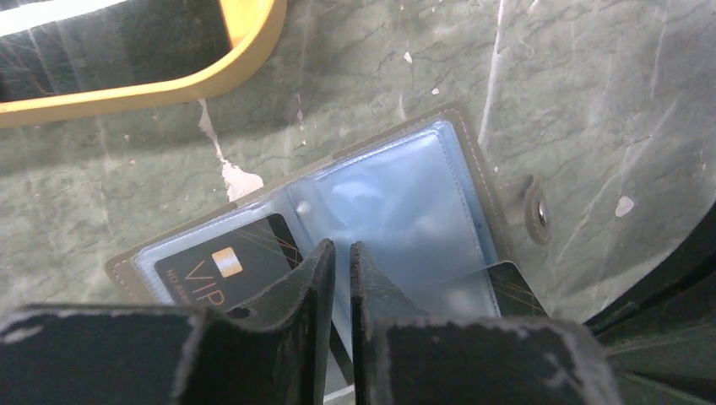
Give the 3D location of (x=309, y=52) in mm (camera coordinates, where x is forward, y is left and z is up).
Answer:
(143, 19, 60)

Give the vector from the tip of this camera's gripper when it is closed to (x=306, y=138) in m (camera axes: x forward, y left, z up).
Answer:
(0.000, 0.014, 0.044)

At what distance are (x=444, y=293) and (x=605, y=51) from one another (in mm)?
126

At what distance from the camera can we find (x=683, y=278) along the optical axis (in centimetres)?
10.7

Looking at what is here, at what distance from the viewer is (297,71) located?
144 millimetres

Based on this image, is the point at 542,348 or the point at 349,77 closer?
the point at 542,348

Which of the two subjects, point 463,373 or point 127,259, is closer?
point 463,373

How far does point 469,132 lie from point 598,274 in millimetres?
100

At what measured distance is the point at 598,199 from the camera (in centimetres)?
17.0

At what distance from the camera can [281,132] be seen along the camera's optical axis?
0.15m

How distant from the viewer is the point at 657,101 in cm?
16.4

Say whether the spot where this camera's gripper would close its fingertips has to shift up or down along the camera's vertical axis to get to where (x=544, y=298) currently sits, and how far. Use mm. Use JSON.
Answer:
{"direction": "down", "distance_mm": 29}

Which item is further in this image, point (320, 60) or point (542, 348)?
point (320, 60)

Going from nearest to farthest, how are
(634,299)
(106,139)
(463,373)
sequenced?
(463,373)
(634,299)
(106,139)

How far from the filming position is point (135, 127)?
0.462 feet

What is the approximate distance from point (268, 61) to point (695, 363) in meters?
0.17

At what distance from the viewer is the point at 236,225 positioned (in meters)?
0.14

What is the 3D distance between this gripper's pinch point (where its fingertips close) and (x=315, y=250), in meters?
0.01

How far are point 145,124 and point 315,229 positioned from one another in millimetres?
78

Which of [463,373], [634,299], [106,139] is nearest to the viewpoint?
[463,373]

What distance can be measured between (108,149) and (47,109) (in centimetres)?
4.2

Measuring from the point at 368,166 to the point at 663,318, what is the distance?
4.18 inches

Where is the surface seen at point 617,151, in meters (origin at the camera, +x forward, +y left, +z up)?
(0.167, -0.120, 0.025)

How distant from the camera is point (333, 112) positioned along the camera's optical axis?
0.487ft

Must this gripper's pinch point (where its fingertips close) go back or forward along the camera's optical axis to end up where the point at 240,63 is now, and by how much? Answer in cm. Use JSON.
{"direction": "back", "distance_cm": 4.1}

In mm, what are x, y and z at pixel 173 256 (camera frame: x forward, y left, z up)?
(144, 73, -20)

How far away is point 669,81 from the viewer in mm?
163
